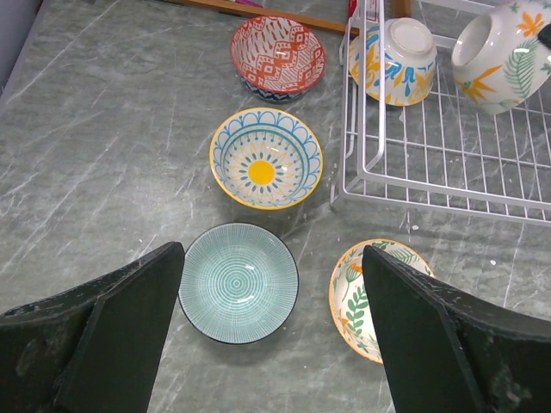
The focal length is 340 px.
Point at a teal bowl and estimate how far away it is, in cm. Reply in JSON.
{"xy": [238, 282], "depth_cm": 35.7}
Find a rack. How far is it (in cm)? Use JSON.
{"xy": [430, 185], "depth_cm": 32.1}
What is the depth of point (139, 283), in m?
0.103
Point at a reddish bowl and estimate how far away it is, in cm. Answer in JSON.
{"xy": [277, 55], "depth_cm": 45.6}
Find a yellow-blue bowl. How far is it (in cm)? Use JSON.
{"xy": [265, 157], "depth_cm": 41.2}
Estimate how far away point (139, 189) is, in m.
0.386
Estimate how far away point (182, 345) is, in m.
0.343
